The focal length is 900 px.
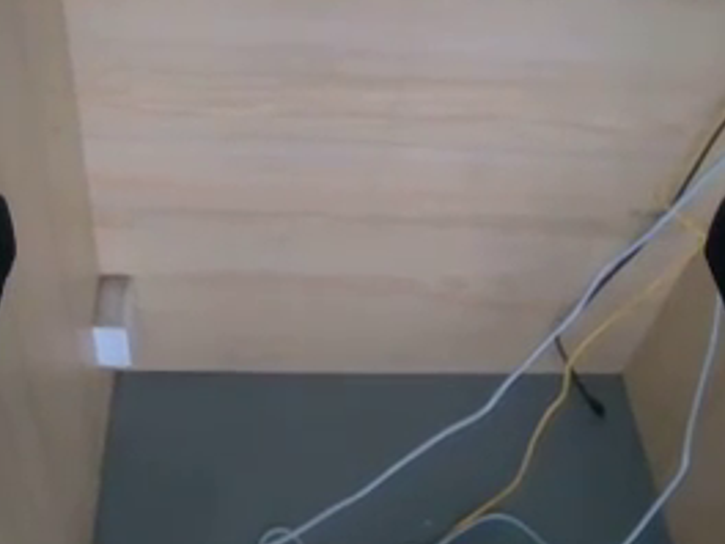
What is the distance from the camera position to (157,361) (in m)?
1.257

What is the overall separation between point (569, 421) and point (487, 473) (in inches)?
5.87

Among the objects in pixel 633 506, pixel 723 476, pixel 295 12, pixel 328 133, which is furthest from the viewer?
pixel 633 506

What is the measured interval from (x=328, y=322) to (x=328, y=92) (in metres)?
0.380

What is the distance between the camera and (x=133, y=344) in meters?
1.132

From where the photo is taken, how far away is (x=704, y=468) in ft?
3.810

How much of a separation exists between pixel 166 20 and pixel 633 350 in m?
0.806

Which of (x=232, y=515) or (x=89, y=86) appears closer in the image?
(x=89, y=86)

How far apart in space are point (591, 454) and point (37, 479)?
77.9 cm

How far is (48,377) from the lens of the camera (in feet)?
2.691

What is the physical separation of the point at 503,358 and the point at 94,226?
596mm

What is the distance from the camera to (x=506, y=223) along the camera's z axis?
3.641 feet

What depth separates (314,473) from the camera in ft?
3.990

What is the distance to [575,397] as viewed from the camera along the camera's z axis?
1333 millimetres

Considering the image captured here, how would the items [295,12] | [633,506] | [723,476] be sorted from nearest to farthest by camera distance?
1. [295,12]
2. [723,476]
3. [633,506]

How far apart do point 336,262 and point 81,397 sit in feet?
1.116

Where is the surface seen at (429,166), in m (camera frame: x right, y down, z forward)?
(0.074, -0.116, 1.030)

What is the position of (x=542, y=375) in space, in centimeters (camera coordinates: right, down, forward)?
(25.5, 14.6, 134.5)

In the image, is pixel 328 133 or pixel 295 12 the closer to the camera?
pixel 295 12

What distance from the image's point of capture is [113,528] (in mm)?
1130

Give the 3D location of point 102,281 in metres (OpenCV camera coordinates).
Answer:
(-0.312, 0.012, 1.107)

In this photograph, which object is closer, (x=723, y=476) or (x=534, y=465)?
(x=723, y=476)

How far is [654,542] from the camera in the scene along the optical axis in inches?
48.32
